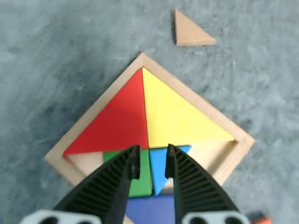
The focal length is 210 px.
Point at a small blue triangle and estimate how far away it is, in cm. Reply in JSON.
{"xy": [158, 175], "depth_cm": 16.3}
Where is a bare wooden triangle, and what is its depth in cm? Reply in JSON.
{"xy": [188, 34], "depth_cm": 18.7}
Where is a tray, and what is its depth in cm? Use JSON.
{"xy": [242, 139], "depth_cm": 17.0}
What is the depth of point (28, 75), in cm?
18.6
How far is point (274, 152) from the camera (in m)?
0.174
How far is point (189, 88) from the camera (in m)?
0.185
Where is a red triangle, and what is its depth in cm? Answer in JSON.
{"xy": [116, 123], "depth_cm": 17.0}
